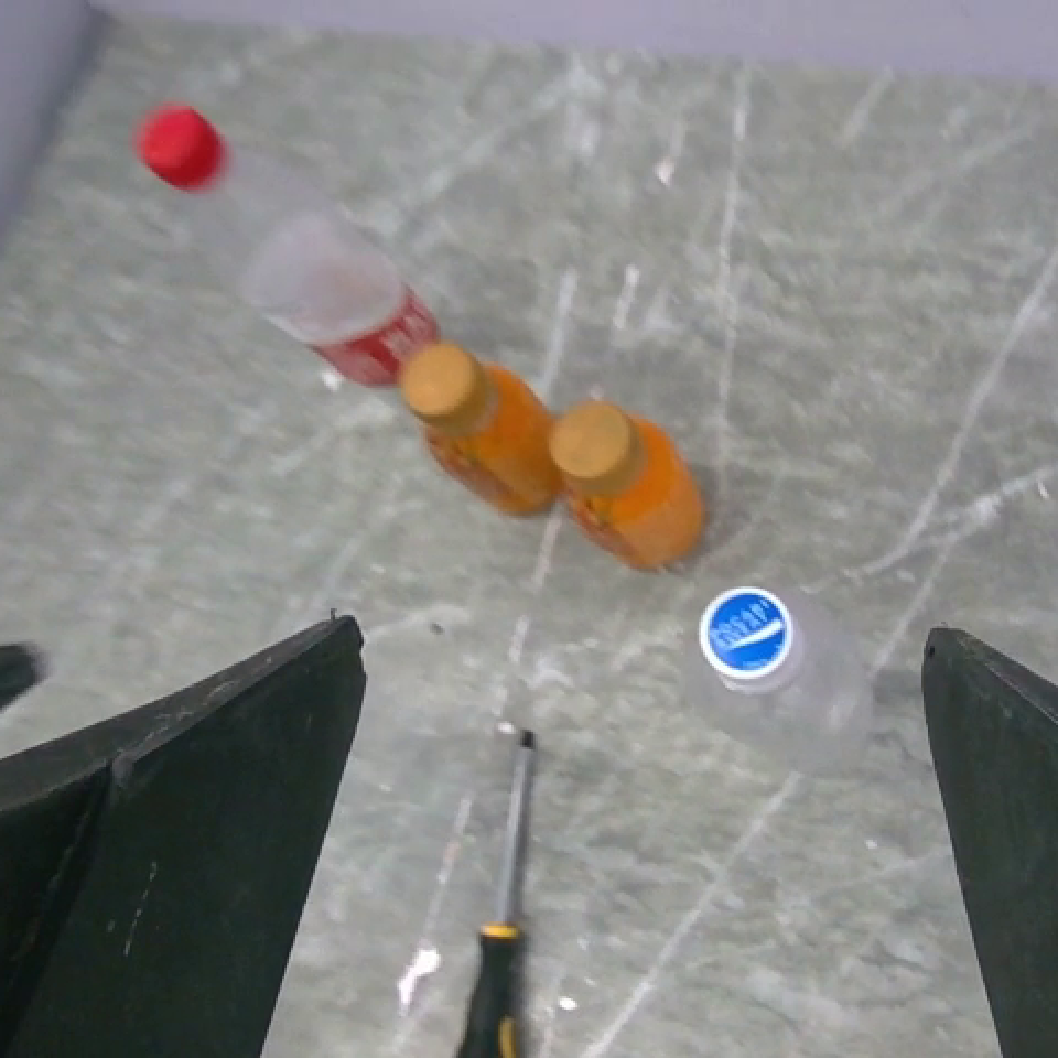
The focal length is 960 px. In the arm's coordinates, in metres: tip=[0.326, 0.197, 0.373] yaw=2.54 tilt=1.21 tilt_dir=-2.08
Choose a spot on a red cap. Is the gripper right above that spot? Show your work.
Red cap: at (179, 142)
Where the gripper would land: (841, 785)
Offset right in the picture ≈ -0.235 m
Offset up in the picture ≈ 0.244 m
Picture right, in the arm's axes = (cos(yaw), sin(yaw)) = (cos(2.54), sin(2.54)) = (-0.824, 0.566)
Picture up, in the arm's axes = (-sin(yaw), cos(yaw)) = (-0.566, -0.824)
Move = offset right · picture right + offset up · picture up = -0.235 · (-0.824, 0.566) + 0.244 · (-0.566, -0.824) = (0.056, -0.334) m
Goal = tip + move = (0.326, 0.197) + (0.056, -0.334) = (0.382, -0.137) m
Length of the move = √(0.056² + (-0.334)²) = 0.339 m
Lined up (within 0.02 m)? 0.339 ≥ 0.02, so no
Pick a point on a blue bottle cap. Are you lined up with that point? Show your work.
Blue bottle cap: at (743, 633)
Where the gripper would land: (841, 785)
Offset right in the picture ≈ -0.009 m
Offset up in the picture ≈ 0.033 m
Picture right, in the arm's axes = (cos(yaw), sin(yaw)) = (cos(2.54), sin(2.54)) = (-0.824, 0.566)
Picture up, in the arm's axes = (-sin(yaw), cos(yaw)) = (-0.566, -0.824)
Move = offset right · picture right + offset up · picture up = -0.009 · (-0.824, 0.566) + 0.033 · (-0.566, -0.824) = (-0.011, -0.032) m
Goal = tip + move = (0.326, 0.197) + (-0.011, -0.032) = (0.315, 0.165) m
Length of the move = √((-0.011)² + (-0.032)²) = 0.034 m
Lined up (within 0.02 m)? 0.034 ≥ 0.02, so no
